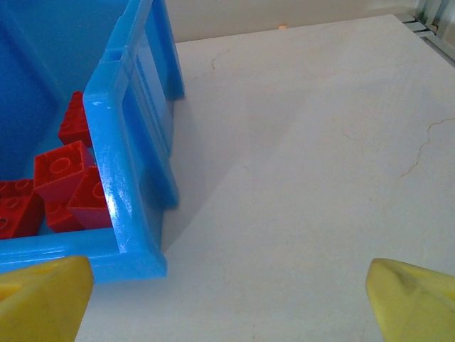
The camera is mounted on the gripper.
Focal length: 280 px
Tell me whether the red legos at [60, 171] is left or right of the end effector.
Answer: Left.
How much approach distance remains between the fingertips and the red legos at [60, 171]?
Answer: 8.8 cm.
